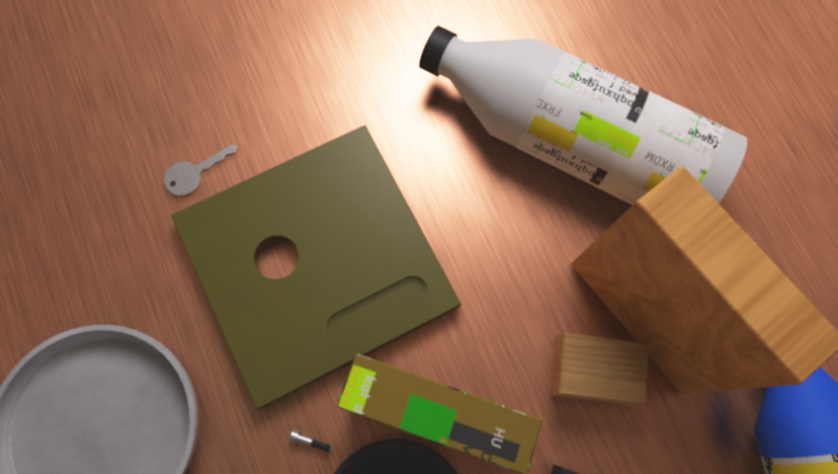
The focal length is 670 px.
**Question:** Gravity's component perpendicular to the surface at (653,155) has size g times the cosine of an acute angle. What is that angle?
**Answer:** 29 degrees

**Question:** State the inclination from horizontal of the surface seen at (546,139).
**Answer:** 64 degrees

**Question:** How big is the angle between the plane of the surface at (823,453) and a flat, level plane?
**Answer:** 27 degrees

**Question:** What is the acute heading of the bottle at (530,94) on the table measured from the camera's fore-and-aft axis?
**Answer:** 64 degrees

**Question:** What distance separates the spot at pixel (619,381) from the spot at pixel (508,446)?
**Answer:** 9 centimetres

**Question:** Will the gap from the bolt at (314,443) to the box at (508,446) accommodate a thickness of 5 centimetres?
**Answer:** nope

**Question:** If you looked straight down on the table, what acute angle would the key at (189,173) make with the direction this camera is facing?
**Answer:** 63 degrees

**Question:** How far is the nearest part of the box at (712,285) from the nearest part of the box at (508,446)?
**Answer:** 9 centimetres

